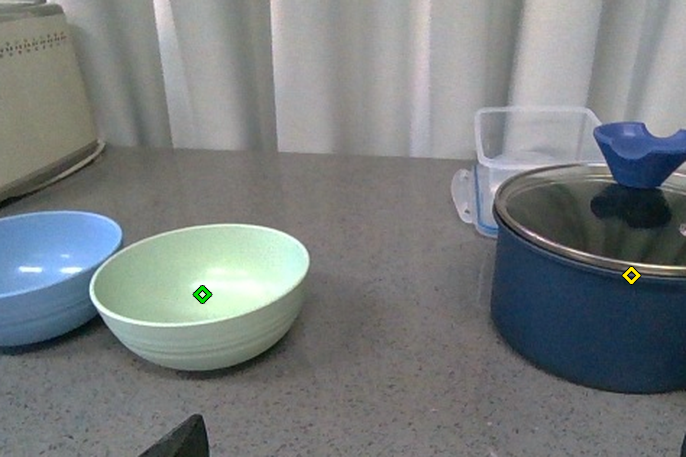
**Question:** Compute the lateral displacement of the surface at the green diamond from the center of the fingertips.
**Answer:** Around 6 in left.

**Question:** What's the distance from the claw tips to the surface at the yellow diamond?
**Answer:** I'd put it at 9 in.

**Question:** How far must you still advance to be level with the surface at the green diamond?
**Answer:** That'd be 12 in.

